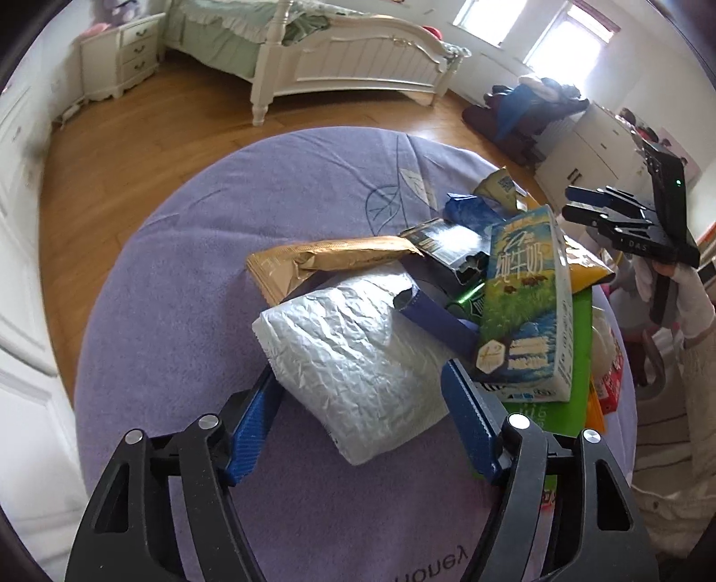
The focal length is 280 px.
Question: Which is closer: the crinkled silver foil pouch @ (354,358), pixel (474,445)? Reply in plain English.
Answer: Depth-wise, of the crinkled silver foil pouch @ (354,358) and pixel (474,445), the nearer is pixel (474,445).

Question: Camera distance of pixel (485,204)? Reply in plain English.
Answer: As far as I can tell, pixel (485,204) is 9.2 in from the camera.

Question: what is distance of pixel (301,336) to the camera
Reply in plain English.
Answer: The range from the camera to pixel (301,336) is 4.3 in.

